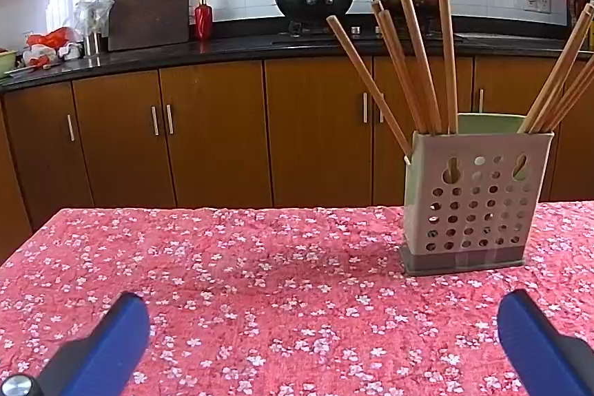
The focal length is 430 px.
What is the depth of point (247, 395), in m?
0.272
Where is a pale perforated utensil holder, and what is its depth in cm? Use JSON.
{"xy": [473, 185], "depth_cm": 37.5}
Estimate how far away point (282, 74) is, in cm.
147.4
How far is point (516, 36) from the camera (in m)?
1.984
